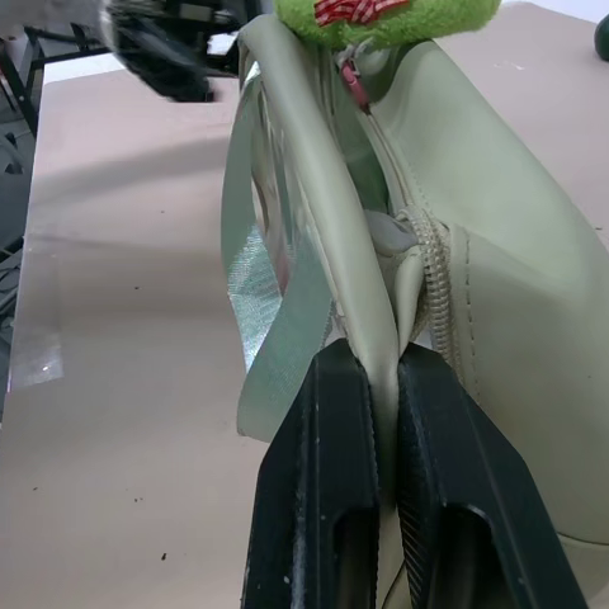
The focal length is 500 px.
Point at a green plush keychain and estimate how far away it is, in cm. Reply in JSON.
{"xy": [335, 24], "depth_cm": 15.2}
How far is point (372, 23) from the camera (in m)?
0.152
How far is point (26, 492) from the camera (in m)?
0.228
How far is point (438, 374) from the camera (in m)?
0.075
